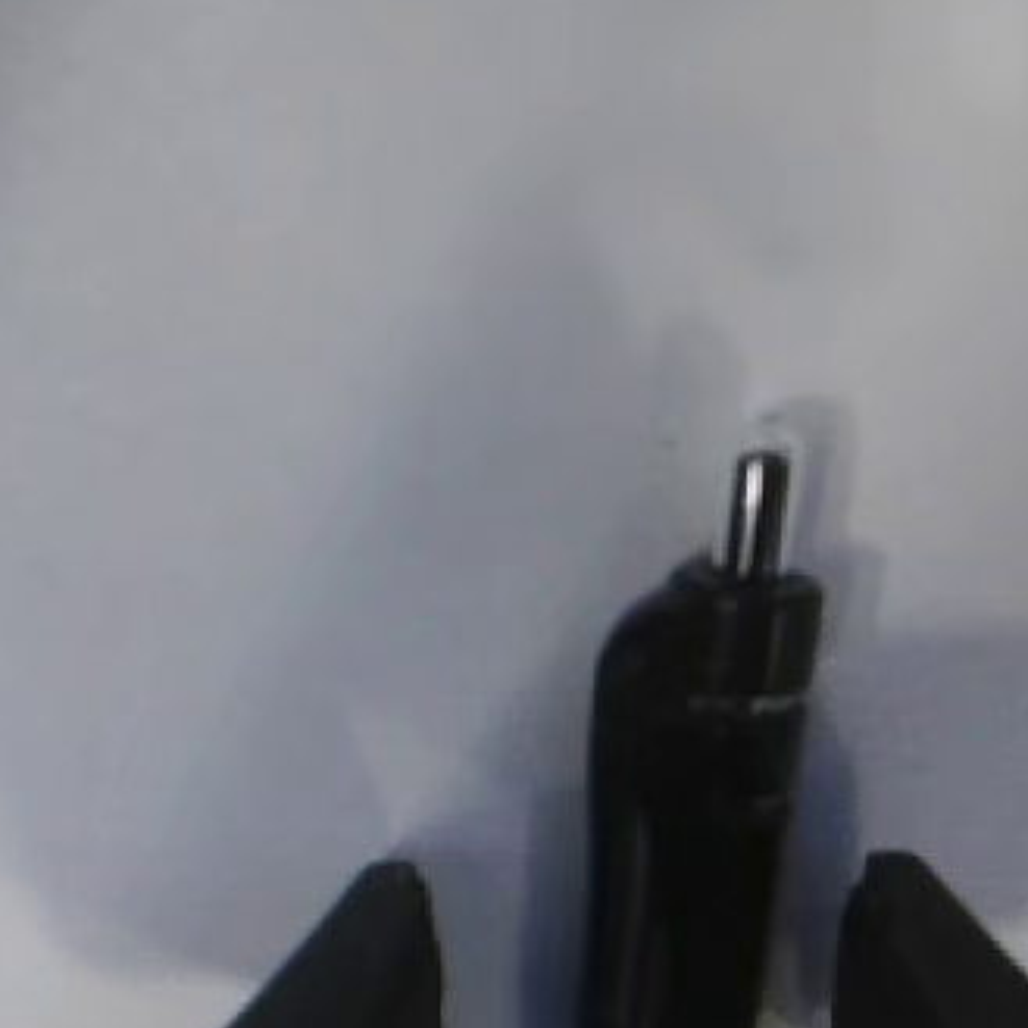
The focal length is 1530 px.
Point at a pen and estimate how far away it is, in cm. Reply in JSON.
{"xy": [695, 798], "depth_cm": 11.0}
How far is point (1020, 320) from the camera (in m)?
0.113
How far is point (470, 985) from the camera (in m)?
0.124
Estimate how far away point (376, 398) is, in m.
0.112
